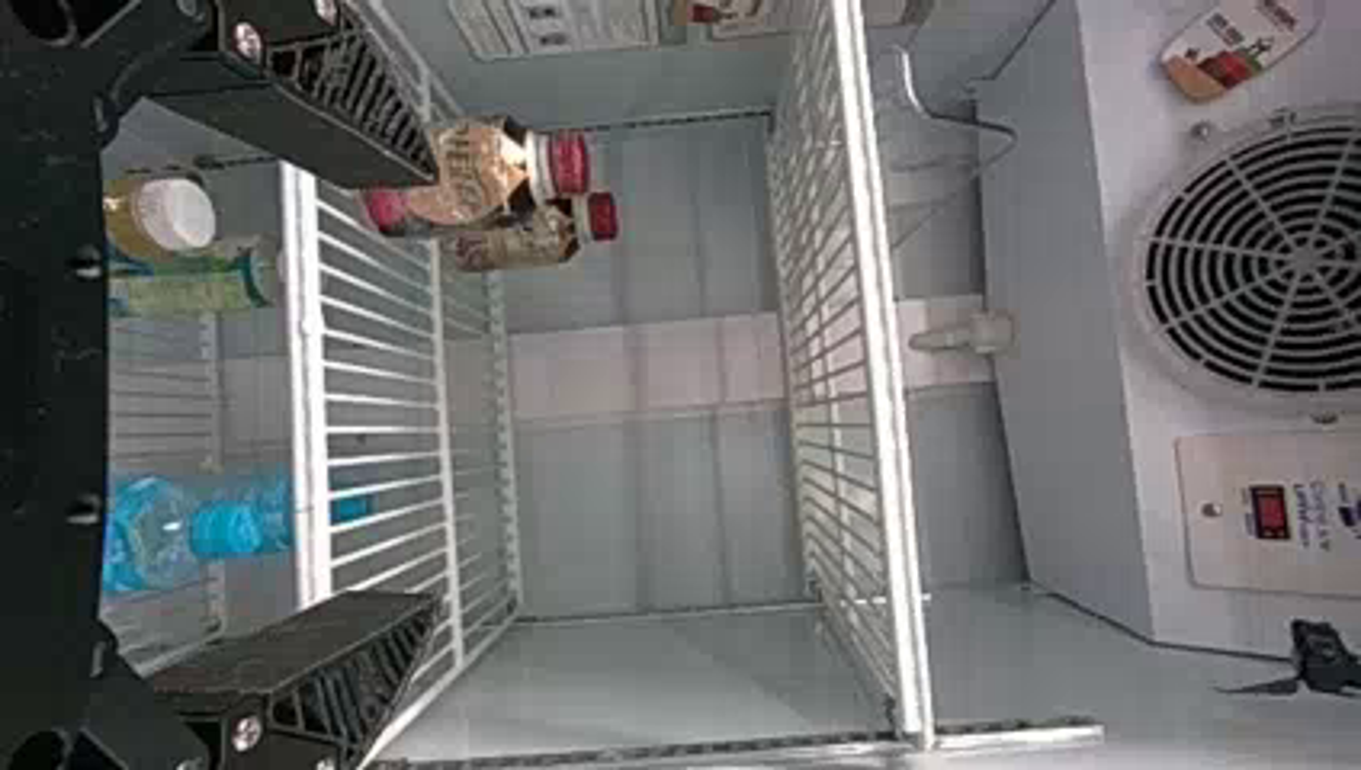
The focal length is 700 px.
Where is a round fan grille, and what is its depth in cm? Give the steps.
Location: (1285, 258)
Endpoints: (1248, 139), (1248, 386)
Apparent size = 386 - 139 = 247 px
Physical size ~ 15.1 cm
Depth = focal length * physical size / apparent size = 700 * 15.1 / 247 = 42.8 cm
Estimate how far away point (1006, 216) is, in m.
0.617
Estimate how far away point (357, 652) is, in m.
0.141
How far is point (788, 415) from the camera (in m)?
0.684
